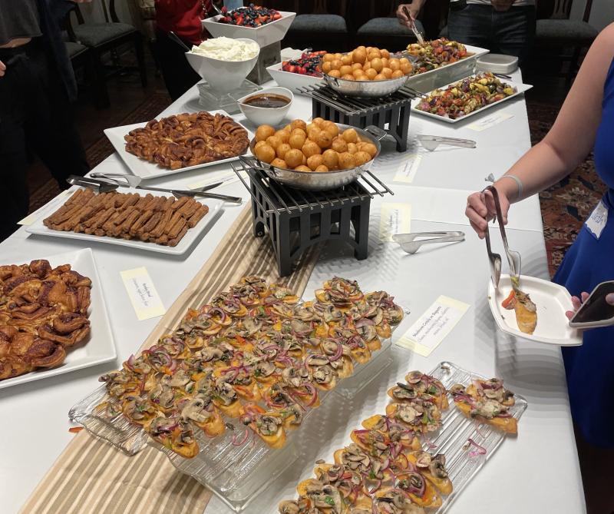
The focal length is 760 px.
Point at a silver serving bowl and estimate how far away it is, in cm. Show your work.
Location: (325, 177)
Endpoints: (274, 180), (380, 149)
Apparent size = √((380 − 274)² + (180 − 149)²) = 110 px
Physical size ≈ 23.8 cm
Distance from the camera = focal length × physical size ÷ apparent size = 760 × 23.8 ÷ 110 = 164.4 cm
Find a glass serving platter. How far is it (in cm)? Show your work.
Location: (220, 451)
Endpoints: (73, 421), (391, 361)
Apparent size = √((391 − 73)² + (421 − 361)²) = 324 px
Physical size ≈ 52.9 cm
Distance from the camera = focal length × physical size ÷ apparent size = 760 × 52.9 ÷ 324 = 124.1 cm
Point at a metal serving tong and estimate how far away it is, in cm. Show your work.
Location: (137, 182)
Endpoints: (68, 177), (242, 199)
Apparent size = √((242 − 68)² + (199 − 177)²) = 175 px
Physical size ≈ 45.4 cm
Distance from the camera = focal length × physical size ÷ apparent size = 760 × 45.4 ÷ 175 = 197.2 cm
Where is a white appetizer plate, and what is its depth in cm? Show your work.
Location: (131, 243)
Endpoints: (25, 229), (216, 220)
Apparent size = √((216 − 25)² + (229 − 220)²) = 191 px
Physical size ≈ 44.5 cm
Distance from the camera = focal length × physical size ÷ apparent size = 760 × 44.5 ÷ 191 = 177.1 cm
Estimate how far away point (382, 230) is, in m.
1.854
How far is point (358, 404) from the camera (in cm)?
139.2
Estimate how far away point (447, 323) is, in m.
1.552
